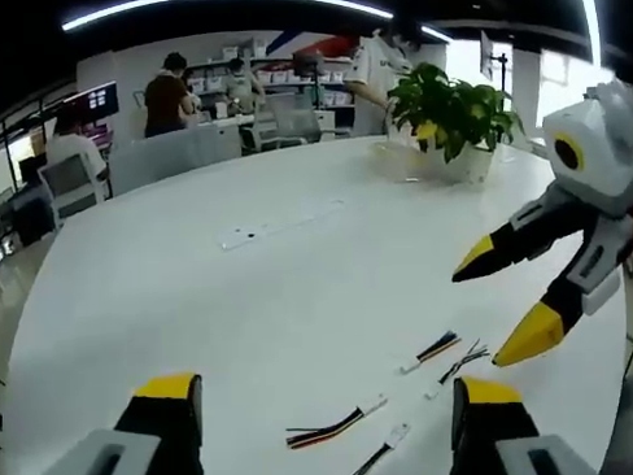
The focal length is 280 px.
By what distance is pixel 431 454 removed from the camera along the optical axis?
0.493 ft

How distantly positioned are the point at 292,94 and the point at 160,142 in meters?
1.894

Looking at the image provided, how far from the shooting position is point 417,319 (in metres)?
0.282

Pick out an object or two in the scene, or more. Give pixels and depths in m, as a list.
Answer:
- dark-wired lead [466,361]: 0.225 m
- red-and-orange-wired lead [337,428]: 0.182 m
- white bench [244,306]: 0.313 m
- black-wired lead [361,467]: 0.150 m

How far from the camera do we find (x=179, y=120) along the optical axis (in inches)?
80.15

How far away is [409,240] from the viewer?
42.9 cm

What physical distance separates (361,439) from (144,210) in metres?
0.691

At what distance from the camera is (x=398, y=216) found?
509mm

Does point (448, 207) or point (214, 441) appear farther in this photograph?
point (448, 207)

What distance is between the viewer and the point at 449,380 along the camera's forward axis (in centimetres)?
20.9

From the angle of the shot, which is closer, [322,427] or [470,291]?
[322,427]

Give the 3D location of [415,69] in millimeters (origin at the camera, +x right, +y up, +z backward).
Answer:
(285, 505, -661)

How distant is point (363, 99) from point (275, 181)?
892 mm

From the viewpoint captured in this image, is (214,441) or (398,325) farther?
(398,325)

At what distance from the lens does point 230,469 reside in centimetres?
14.8

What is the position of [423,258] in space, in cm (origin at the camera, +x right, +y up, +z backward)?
(15.9, -3.1, -38.4)

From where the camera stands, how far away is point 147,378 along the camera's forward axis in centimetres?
21.8

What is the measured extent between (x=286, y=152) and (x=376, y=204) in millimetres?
567
